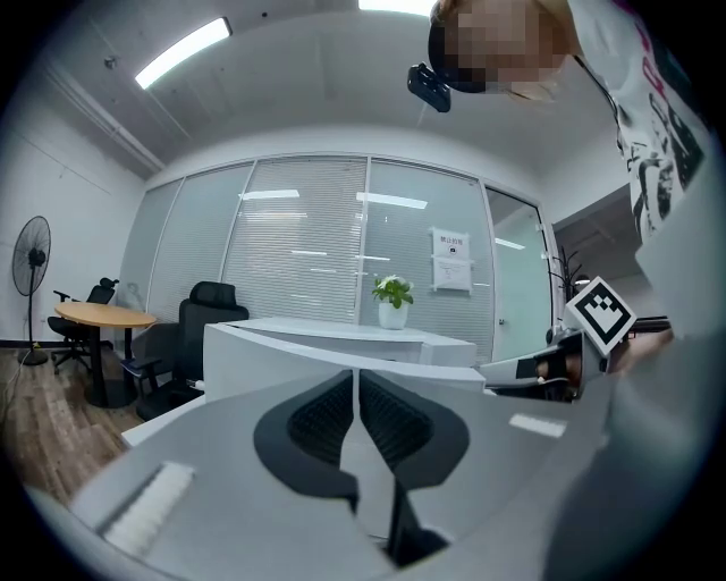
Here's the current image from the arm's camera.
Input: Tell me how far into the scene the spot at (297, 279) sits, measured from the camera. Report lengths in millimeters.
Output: around 1152mm
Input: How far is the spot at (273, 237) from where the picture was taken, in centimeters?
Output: around 119.1cm
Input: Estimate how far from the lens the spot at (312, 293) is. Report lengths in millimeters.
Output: around 1143mm
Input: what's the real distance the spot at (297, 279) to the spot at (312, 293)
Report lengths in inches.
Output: around 5.7in
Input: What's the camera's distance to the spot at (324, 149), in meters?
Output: around 1.320m
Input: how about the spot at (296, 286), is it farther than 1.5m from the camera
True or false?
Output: false
